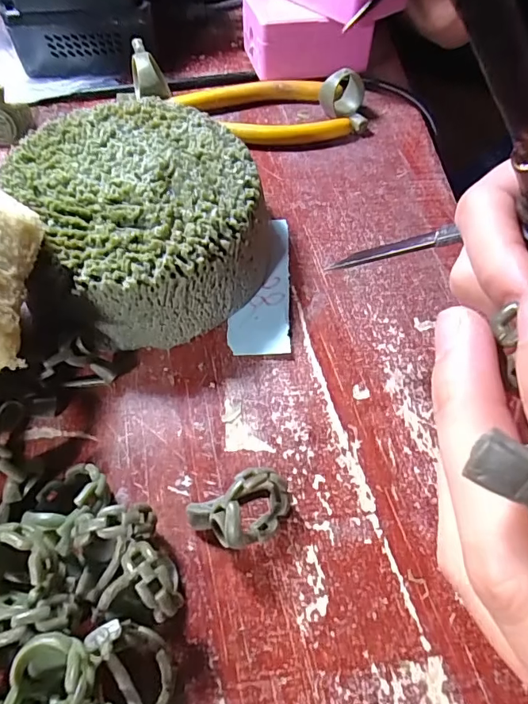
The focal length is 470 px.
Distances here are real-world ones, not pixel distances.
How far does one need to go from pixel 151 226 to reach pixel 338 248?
9.2 cm

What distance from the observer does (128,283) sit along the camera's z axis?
0.163m

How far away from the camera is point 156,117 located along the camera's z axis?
198mm

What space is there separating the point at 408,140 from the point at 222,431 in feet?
0.642

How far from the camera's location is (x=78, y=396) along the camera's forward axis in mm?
187

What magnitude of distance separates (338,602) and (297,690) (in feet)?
0.084

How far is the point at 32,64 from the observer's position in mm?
265

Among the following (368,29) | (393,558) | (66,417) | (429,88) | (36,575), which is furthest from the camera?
(429,88)

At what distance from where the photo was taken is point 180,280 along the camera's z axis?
0.169 metres

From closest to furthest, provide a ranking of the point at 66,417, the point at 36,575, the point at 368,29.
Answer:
the point at 36,575 → the point at 66,417 → the point at 368,29

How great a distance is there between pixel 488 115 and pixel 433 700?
551mm

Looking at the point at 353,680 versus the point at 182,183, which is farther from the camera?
the point at 182,183

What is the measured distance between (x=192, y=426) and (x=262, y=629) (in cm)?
7.0

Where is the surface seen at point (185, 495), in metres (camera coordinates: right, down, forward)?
(-0.027, 0.050, 0.171)

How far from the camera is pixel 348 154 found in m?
0.250

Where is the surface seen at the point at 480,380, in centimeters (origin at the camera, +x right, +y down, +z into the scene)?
(4.1, 0.5, 8.7)

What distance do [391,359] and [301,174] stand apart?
0.379 ft

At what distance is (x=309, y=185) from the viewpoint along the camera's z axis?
0.239 meters

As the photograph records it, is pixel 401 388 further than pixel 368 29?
No

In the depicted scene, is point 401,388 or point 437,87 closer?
point 401,388

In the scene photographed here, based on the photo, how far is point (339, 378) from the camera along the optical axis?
190 millimetres

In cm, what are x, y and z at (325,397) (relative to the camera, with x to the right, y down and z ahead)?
(2.5, 1.7, 18.6)

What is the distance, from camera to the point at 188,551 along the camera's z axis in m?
0.163
